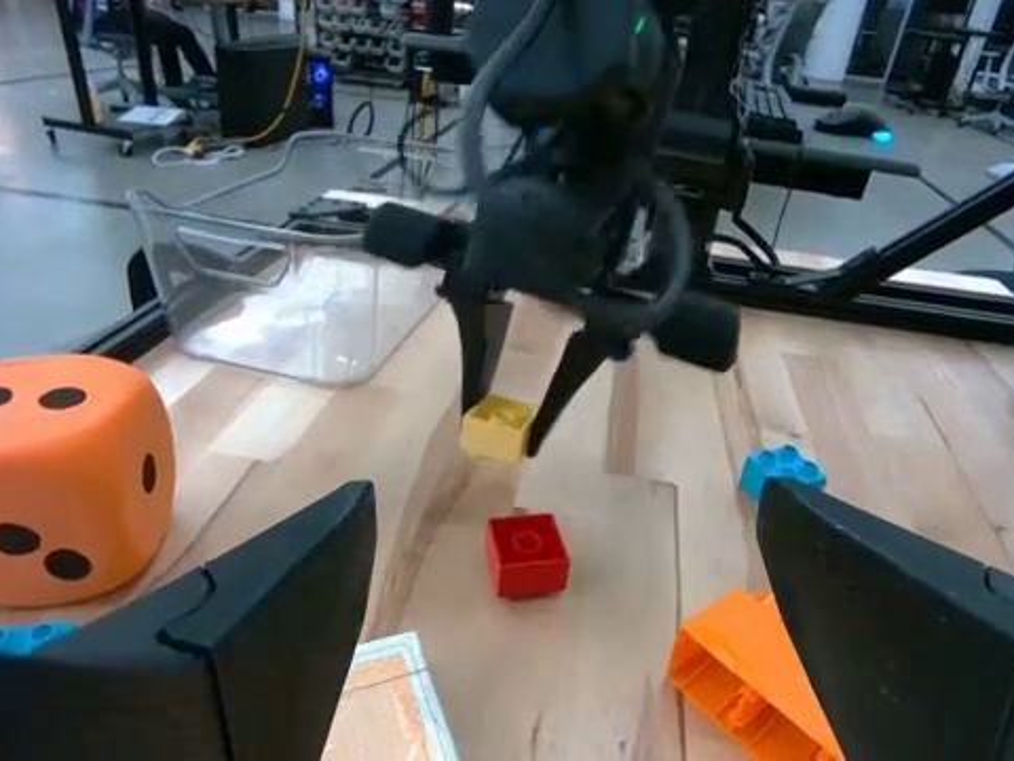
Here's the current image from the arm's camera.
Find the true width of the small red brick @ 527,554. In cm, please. Approximately 3.6 centimetres
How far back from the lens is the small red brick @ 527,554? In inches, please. Approximately 11.9 inches
